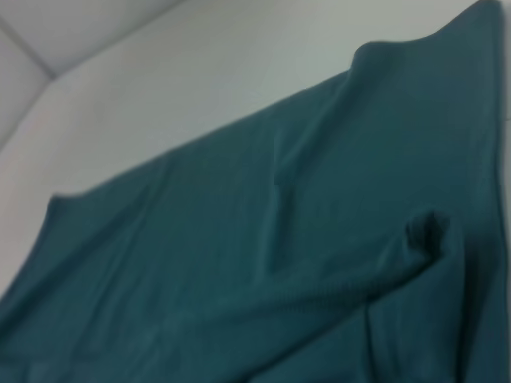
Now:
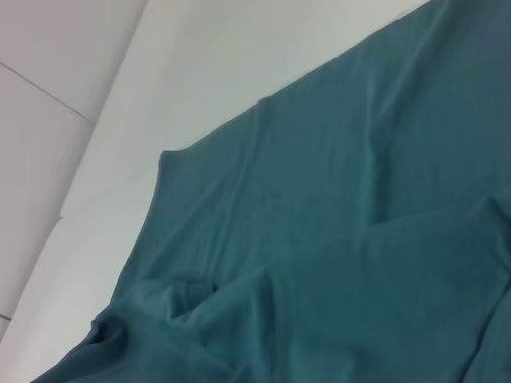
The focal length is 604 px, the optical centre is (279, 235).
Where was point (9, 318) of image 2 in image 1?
out of view
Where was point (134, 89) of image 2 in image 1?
out of view
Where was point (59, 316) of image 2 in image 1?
out of view
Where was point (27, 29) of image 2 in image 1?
out of view
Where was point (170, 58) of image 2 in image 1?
[45, 169]
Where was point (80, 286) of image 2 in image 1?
out of view
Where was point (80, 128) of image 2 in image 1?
out of view
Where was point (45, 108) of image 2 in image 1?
out of view
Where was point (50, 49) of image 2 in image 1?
out of view
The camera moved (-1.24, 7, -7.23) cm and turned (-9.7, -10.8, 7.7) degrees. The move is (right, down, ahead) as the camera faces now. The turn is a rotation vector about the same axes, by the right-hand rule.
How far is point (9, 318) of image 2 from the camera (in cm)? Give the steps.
Same point in image 1: out of view, so can't triangulate
Estimated depth ~ 97.6 cm
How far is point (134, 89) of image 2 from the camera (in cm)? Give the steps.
Same point in image 1: out of view, so can't triangulate
Estimated depth ~ 102.7 cm
